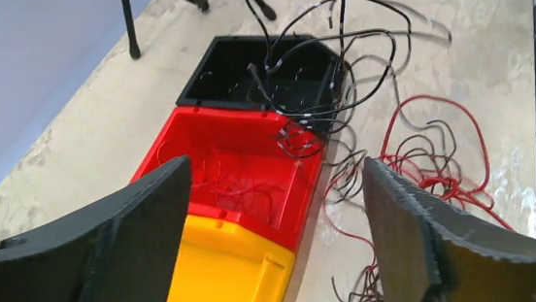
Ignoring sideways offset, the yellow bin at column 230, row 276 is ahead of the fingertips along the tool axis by 43 mm.
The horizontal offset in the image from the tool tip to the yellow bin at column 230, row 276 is 58 mm to the left.
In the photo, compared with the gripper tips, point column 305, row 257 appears lower.
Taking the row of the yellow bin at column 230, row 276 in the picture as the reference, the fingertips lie above it.
